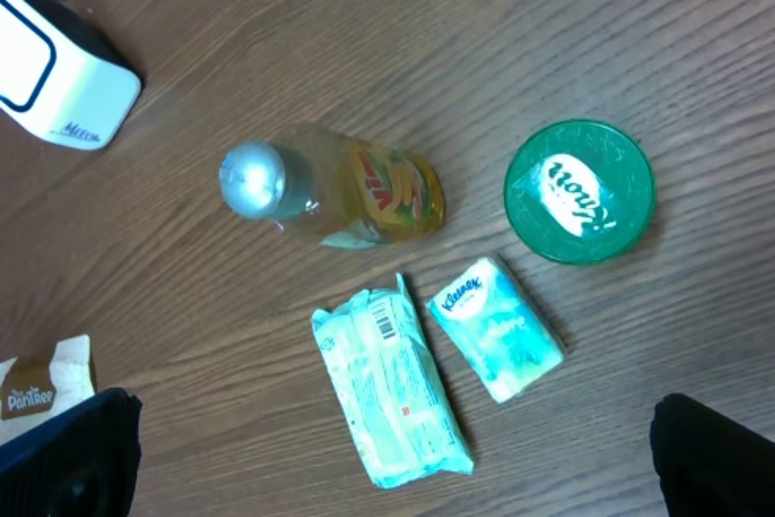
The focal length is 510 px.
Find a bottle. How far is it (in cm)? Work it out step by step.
Position in the image: (347, 193)
Edges: (318, 241), (347, 138)
Size in the image = √((347 - 318)² + (241 - 138)²) = 107 px
Actual size ≈ 5.0 cm
Depth = focal length × actual size / size in the image = 510 × 5.0 / 107 = 23.8 cm
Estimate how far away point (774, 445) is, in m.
0.072
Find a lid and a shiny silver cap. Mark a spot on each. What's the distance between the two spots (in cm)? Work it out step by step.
Lid: pixel (578, 183), depth ≈ 22.3 cm
Shiny silver cap: pixel (263, 180), depth ≈ 19.6 cm
Difference in the image plane ≈ 13.0 cm
Depth difference = 22.3 - 19.6 = 2.7 cm
Distance = √(difference in the image plane² + depth difference²) = √(13.0² + 2.7²) = 13.3 cm
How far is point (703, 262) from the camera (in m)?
0.278
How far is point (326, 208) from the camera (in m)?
0.222
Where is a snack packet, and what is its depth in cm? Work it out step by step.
Position in the image: (369, 336)
Edges: (354, 296), (422, 476)
Size in the image = √((422 - 354)² + (476 - 296)²) = 192 px
Actual size ≈ 12.3 cm
Depth = focal length × actual size / size in the image = 510 × 12.3 / 192 = 32.7 cm
